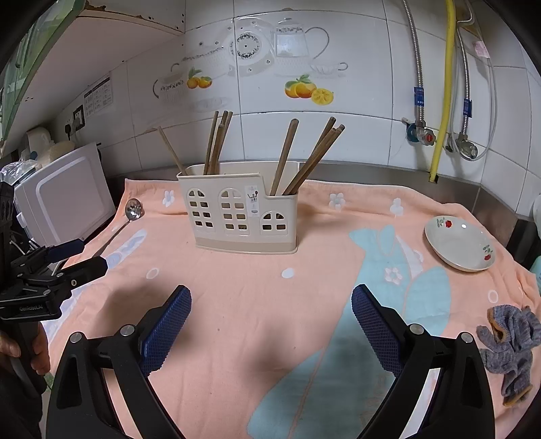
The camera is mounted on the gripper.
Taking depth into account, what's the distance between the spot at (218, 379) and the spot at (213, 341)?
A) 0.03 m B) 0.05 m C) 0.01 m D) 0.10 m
B

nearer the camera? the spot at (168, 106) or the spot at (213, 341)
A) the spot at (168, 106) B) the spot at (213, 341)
B

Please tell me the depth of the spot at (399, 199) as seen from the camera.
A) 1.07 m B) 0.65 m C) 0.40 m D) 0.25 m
C

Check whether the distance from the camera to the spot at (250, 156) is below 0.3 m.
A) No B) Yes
A

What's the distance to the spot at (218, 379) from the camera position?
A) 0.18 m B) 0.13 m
A

